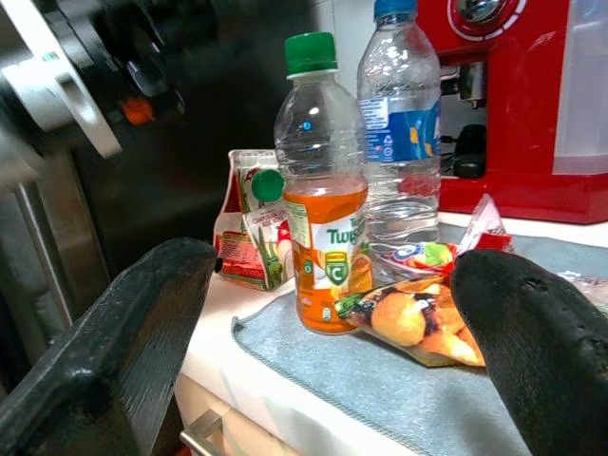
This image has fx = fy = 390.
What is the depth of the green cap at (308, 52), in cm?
23.4
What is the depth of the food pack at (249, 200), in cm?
33.0
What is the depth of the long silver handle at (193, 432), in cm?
28.7
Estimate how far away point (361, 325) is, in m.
0.222
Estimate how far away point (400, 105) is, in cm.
26.1
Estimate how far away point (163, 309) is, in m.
0.070
